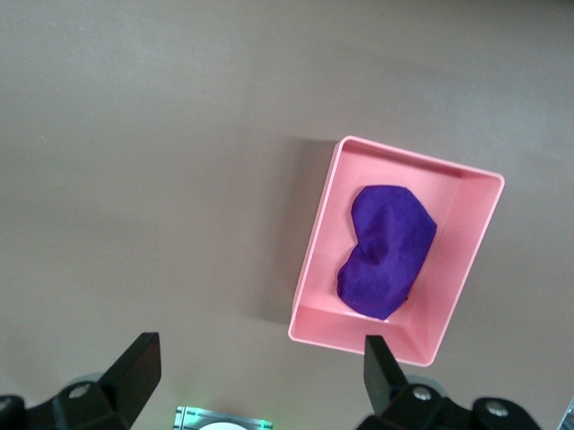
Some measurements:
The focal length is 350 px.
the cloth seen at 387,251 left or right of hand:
Right
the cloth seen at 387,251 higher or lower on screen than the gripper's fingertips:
Higher
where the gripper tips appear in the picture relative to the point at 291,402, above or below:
Above
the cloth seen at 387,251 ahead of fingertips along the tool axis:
16 in
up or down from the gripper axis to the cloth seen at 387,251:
Down
